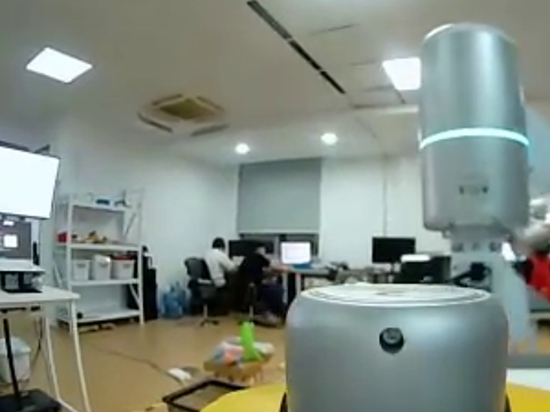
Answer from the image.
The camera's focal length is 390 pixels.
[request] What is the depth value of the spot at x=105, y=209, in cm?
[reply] 474.5 centimetres
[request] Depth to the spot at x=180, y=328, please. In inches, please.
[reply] 179.5 inches
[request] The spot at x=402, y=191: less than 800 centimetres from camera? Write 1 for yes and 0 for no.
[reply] 1
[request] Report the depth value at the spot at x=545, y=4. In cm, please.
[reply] 186.4 centimetres
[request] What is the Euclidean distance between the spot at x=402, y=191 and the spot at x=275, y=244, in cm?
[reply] 197.3 centimetres
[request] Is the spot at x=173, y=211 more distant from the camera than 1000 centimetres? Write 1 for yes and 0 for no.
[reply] 0
